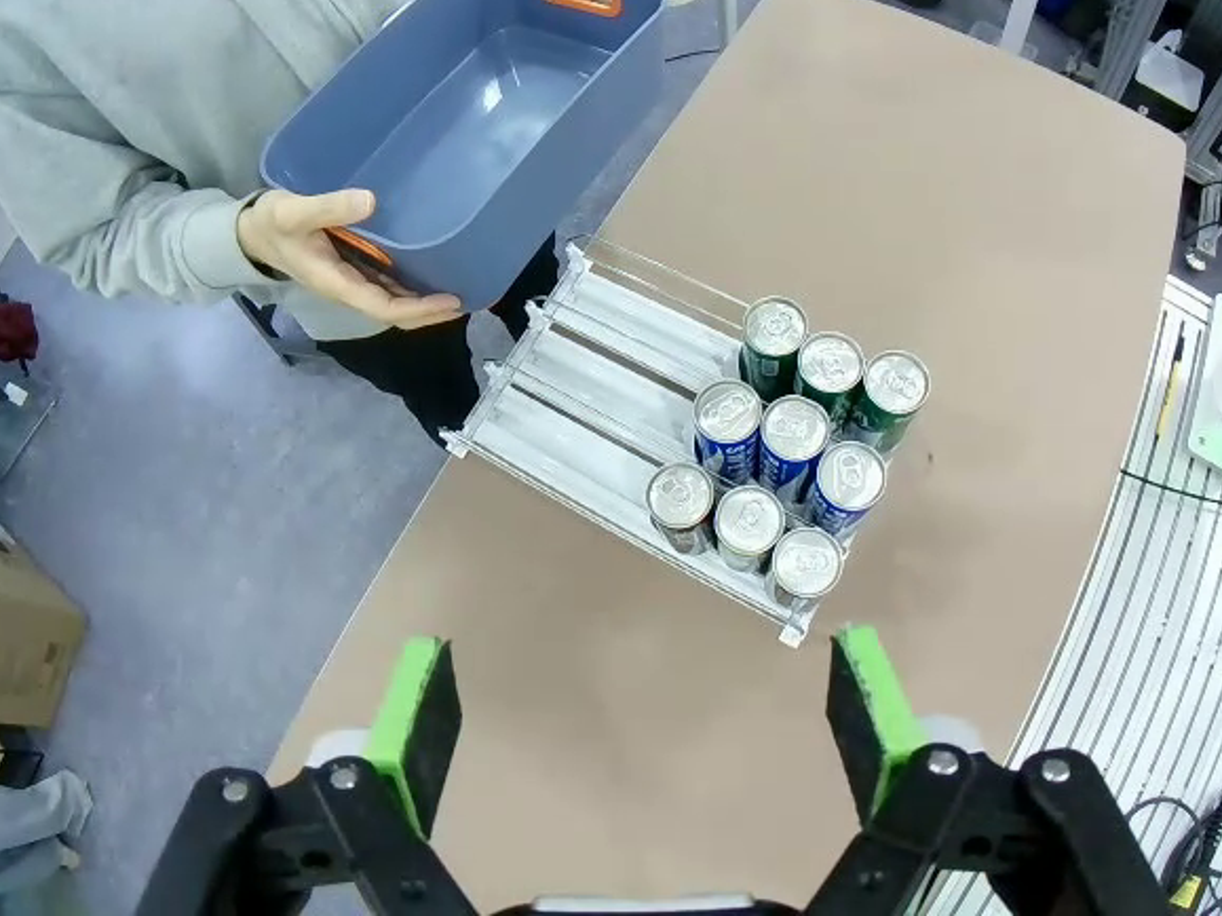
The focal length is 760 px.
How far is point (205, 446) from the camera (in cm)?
177.7
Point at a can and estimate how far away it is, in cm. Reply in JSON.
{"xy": [729, 410], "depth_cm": 56.6}
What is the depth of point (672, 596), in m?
0.66
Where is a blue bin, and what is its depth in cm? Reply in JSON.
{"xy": [480, 112], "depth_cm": 58.4}
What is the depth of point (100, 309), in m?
2.01
